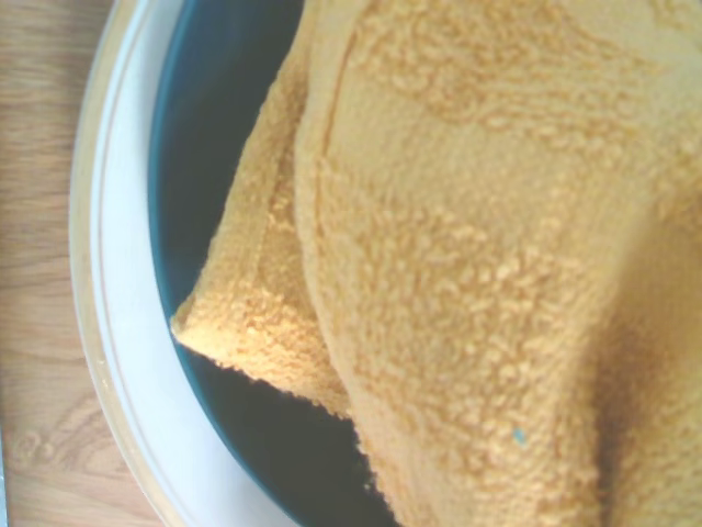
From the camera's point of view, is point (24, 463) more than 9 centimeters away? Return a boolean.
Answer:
True
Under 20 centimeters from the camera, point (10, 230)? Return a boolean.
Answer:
True
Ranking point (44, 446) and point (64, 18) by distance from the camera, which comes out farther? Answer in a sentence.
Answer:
Point (44, 446) is further away.
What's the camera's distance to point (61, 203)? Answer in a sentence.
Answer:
The depth is 16.5 centimeters.
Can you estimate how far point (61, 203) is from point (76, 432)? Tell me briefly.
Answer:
About 6.3 centimeters apart.
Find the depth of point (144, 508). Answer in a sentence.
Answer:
I'd say 18.9 centimeters.
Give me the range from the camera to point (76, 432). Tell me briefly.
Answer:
Maybe 18.1 centimeters.
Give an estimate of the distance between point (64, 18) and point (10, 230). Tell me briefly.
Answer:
Best guess: 5.3 centimeters.
